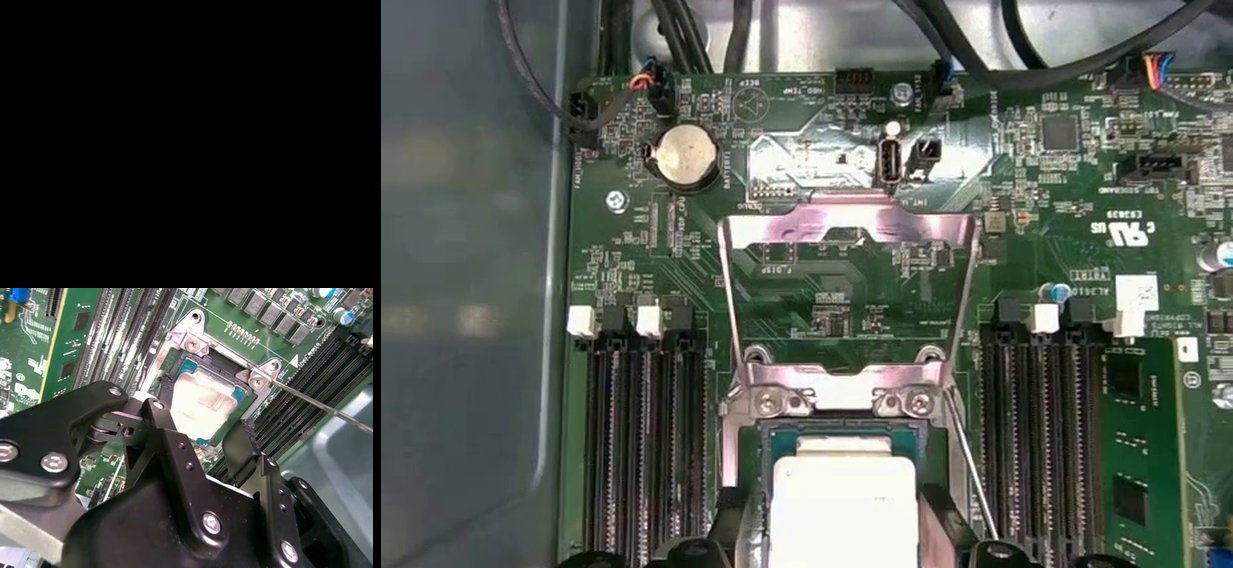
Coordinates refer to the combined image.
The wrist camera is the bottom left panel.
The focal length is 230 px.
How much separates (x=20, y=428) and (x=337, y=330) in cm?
15.6

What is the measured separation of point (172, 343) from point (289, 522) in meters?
0.108

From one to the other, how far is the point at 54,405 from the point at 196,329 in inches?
3.41

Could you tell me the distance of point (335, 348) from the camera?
0.132 m

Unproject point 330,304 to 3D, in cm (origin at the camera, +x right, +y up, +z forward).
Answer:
(7.8, 6.5, 12.3)

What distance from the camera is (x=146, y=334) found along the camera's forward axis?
0.132 m

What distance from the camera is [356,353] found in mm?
134

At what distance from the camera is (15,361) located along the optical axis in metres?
0.144

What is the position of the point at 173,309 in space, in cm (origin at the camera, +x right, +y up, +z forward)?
(-0.6, 6.3, 12.4)

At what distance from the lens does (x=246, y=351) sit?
5.44 inches

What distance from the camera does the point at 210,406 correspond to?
15.2 centimetres

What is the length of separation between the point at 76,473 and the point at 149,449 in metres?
0.037

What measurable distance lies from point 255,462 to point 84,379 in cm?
11.5

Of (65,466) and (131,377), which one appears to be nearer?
(65,466)

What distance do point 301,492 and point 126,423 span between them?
85 millimetres

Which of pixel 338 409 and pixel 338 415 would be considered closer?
pixel 338 415

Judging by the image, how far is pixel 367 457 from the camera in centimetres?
13.7

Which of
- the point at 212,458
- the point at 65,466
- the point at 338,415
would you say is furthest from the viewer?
the point at 212,458

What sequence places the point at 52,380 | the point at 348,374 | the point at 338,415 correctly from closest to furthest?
the point at 338,415
the point at 52,380
the point at 348,374

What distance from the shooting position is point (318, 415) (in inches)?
6.36

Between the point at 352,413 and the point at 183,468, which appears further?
the point at 352,413

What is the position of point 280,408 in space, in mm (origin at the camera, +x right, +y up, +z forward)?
(66, 12, 160)

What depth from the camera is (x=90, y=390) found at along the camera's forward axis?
0.309 feet
